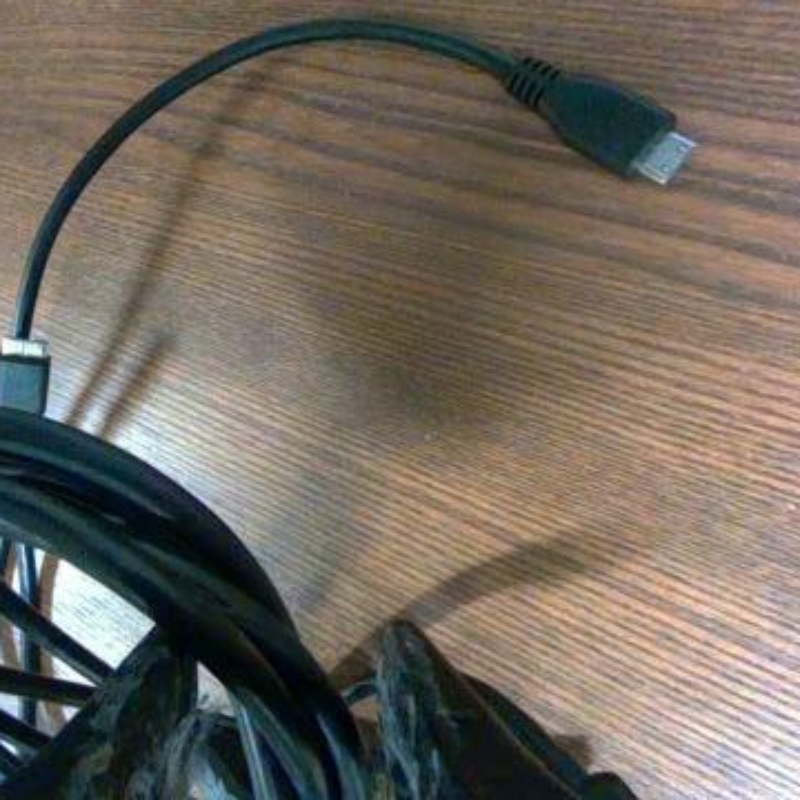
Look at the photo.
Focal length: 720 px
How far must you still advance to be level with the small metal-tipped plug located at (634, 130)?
0.098 metres
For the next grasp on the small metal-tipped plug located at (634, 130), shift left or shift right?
Right
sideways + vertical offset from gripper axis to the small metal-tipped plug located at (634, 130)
Right by 0.075 metres, up by 0.059 metres
